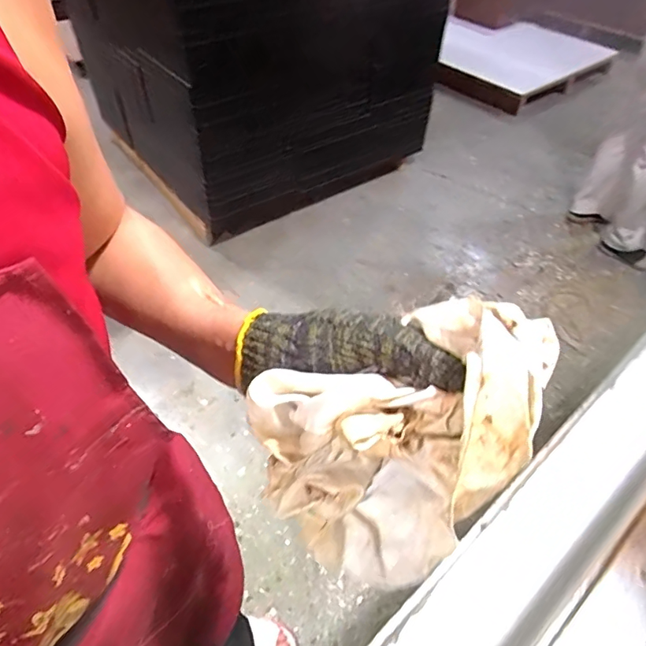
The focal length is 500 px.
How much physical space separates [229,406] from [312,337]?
1321 millimetres

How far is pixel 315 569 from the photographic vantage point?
1.215 metres

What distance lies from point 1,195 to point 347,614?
48.21 inches

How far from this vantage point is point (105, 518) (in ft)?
0.886

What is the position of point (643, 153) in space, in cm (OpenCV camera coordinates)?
(109.0, -57.8, 168.5)

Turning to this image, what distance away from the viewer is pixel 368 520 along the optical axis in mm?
331

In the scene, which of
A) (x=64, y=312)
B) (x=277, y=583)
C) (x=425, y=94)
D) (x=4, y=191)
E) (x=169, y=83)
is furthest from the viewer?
(x=425, y=94)

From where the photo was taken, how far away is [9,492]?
187 millimetres

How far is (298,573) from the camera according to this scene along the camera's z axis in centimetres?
120.4

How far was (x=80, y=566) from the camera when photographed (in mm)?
274

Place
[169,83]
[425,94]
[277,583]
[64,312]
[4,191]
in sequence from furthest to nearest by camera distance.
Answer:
1. [425,94]
2. [169,83]
3. [277,583]
4. [64,312]
5. [4,191]

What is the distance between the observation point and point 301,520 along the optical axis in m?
1.258

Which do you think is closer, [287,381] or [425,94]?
[287,381]

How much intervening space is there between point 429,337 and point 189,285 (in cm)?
17.7

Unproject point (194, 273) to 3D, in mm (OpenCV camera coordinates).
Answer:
(-92, -35, 354)

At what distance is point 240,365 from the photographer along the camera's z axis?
0.301 meters

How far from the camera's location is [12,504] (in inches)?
7.52

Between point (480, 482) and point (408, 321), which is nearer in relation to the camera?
point (480, 482)

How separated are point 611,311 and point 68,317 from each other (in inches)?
77.00

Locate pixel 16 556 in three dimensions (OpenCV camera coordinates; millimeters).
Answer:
(-127, 97, 205)

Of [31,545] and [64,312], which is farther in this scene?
[31,545]

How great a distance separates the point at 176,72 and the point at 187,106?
10.8 centimetres

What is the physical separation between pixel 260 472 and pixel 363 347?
1206 mm
